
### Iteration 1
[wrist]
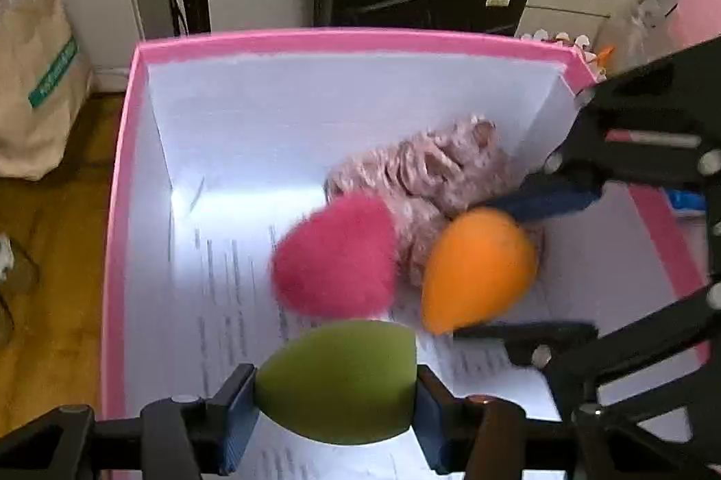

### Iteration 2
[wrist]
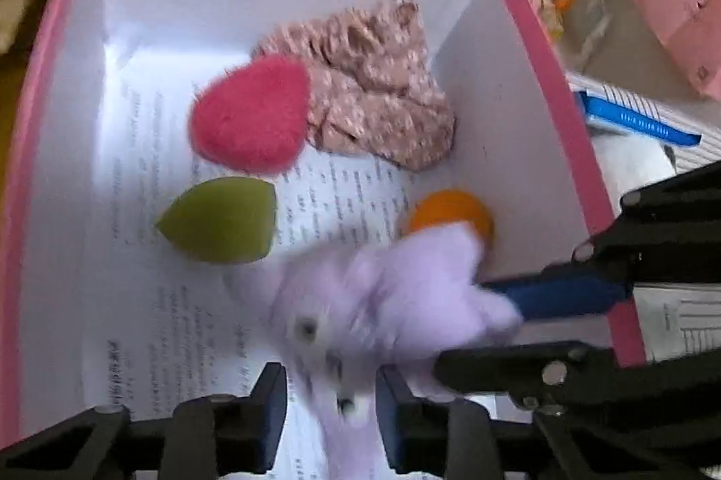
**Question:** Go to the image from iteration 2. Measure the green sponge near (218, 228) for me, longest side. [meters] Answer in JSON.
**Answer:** {"value_m": 0.055}

